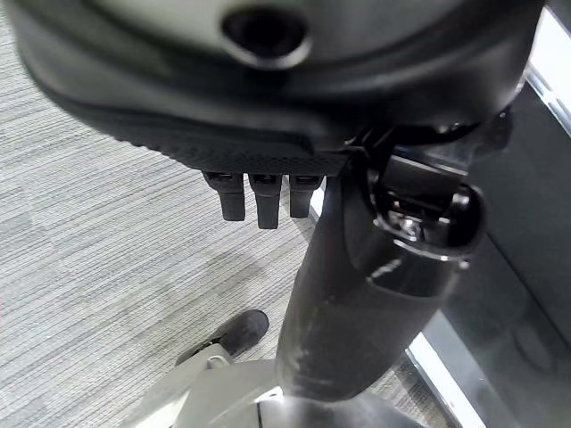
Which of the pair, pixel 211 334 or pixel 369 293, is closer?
pixel 369 293

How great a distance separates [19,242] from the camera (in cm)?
50.4

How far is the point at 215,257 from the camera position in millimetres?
593

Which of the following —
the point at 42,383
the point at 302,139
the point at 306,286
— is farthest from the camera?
the point at 42,383

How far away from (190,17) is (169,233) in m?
0.60

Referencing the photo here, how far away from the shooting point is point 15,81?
0.56 meters

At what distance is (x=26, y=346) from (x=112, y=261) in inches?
8.06

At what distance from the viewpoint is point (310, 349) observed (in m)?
0.09

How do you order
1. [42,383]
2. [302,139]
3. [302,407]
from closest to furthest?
1. [302,139]
2. [302,407]
3. [42,383]

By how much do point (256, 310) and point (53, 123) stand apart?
58.3 centimetres

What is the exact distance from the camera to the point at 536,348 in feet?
1.98

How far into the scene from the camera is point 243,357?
56.3 centimetres

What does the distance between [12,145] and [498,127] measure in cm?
78.8

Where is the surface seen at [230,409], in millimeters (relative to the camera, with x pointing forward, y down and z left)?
(167, 115, 42)

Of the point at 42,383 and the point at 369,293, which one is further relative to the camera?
the point at 42,383

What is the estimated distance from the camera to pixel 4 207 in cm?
50.7

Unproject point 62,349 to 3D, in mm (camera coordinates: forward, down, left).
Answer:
(494, 233, 437)

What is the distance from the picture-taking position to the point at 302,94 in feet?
0.17

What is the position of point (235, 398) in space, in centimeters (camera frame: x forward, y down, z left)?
(17.7, 11.4, 4.1)

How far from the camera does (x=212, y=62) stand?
0.155ft

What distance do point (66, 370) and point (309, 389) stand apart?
0.61 m

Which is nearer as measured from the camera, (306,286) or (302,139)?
(302,139)

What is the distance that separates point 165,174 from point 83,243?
21.0 centimetres
